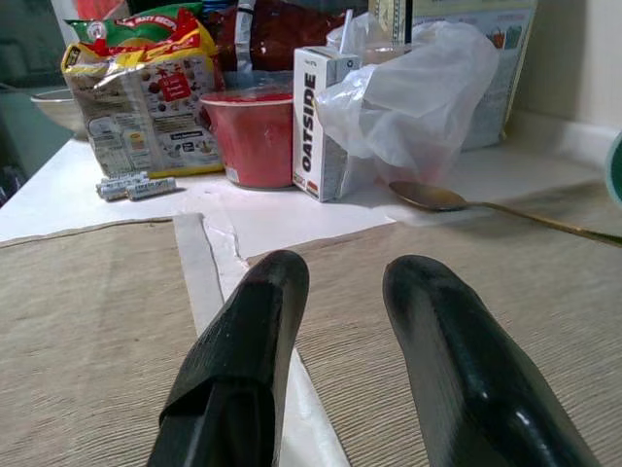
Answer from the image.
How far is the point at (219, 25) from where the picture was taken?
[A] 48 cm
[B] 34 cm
[A] 48 cm
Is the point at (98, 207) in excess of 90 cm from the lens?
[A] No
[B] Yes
[A] No
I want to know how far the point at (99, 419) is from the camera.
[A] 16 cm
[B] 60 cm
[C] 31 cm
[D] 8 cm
[A] 16 cm
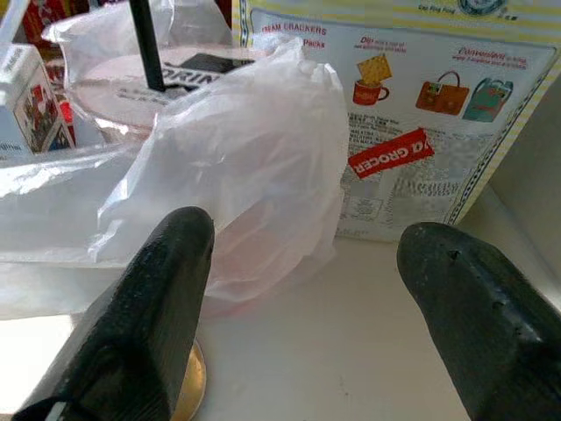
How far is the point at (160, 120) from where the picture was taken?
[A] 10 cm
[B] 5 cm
[A] 10 cm
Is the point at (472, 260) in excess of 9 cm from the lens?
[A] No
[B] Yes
[A] No
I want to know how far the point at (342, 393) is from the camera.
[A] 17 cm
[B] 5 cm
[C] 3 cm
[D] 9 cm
[A] 17 cm
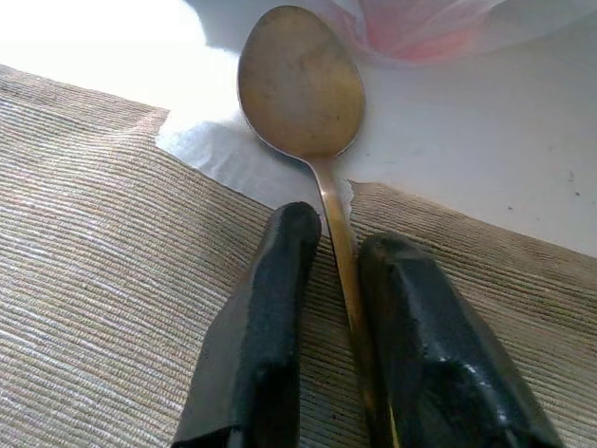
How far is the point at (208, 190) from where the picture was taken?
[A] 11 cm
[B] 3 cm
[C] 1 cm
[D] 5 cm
[A] 11 cm
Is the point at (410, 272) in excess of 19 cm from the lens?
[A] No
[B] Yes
[A] No
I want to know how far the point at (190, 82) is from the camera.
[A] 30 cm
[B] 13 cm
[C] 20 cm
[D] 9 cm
[B] 13 cm
